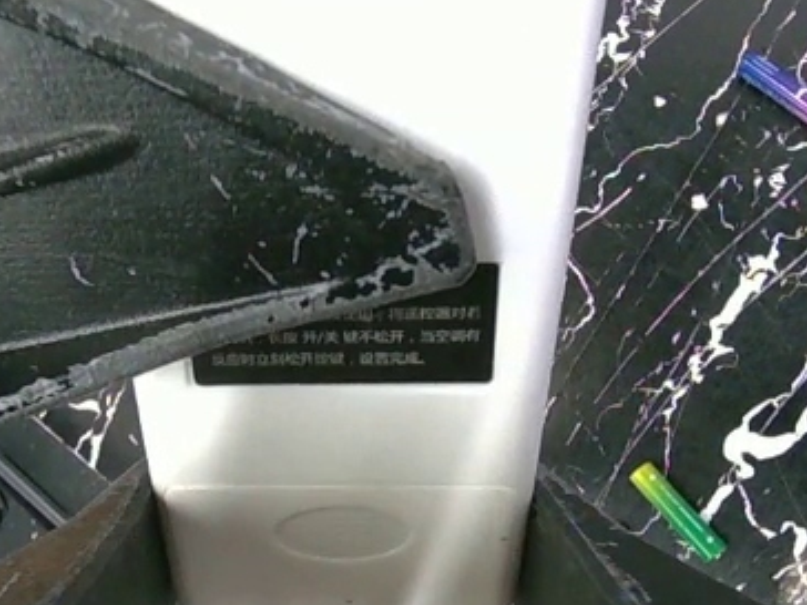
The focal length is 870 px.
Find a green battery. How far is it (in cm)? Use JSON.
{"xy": [650, 482], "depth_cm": 34.0}
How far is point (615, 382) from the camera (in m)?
0.359
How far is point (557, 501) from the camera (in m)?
0.119
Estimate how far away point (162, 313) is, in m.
0.091
